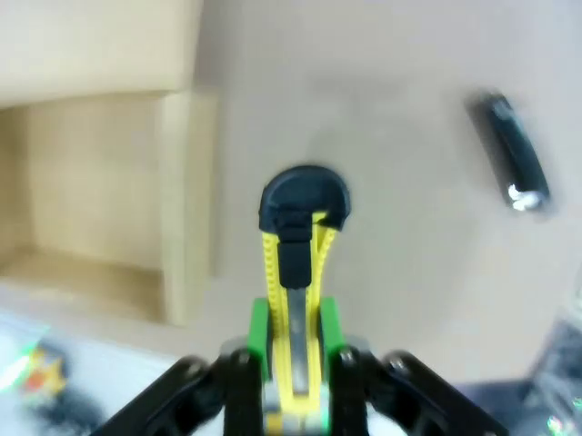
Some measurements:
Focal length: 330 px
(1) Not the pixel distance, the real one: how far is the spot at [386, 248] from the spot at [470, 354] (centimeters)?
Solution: Approximately 20.8 centimeters.
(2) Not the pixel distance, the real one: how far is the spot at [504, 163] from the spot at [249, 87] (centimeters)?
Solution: Approximately 24.8 centimeters.
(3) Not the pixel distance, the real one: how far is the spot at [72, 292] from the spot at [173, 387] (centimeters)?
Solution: Approximately 23.4 centimeters.
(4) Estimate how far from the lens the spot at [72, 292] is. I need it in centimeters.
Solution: Somewhere near 25.2 centimeters.
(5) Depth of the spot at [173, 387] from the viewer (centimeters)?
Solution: Roughly 8.7 centimeters from the viewpoint.
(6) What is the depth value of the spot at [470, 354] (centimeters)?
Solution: Depth: 36.2 centimeters.
